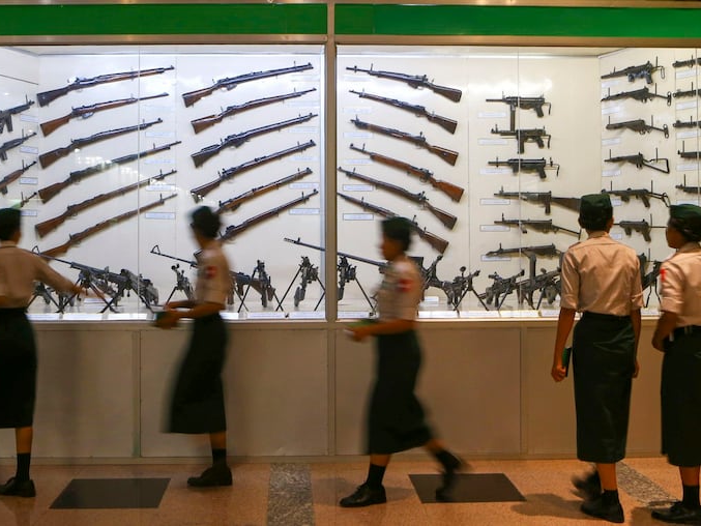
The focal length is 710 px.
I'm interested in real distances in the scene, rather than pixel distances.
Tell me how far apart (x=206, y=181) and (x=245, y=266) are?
28.1 inches

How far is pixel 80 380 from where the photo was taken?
4.92 metres

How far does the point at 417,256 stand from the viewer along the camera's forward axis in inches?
216

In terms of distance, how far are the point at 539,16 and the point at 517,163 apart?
42.8 inches

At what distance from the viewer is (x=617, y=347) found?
12.0 ft

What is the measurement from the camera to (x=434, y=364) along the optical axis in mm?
4971

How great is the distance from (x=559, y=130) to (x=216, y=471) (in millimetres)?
3568

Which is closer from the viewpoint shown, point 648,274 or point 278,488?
point 278,488

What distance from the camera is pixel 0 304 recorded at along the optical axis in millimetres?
3972

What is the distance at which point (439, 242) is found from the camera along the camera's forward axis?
556cm

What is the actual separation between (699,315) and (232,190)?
334 centimetres

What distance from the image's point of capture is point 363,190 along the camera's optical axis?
535 cm

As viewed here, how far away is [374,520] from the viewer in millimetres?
3726

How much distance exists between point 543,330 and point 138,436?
2923mm

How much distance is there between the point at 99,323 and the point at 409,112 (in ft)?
9.20

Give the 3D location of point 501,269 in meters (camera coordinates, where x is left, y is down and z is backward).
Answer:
(-1.18, 0.05, -5.53)

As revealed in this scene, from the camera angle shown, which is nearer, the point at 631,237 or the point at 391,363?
the point at 391,363

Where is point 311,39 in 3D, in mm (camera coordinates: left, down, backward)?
(278, -1576, -5017)

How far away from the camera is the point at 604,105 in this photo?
556 centimetres

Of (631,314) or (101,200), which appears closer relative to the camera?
(631,314)

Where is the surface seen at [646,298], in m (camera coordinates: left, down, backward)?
(-2.34, 0.28, -5.61)
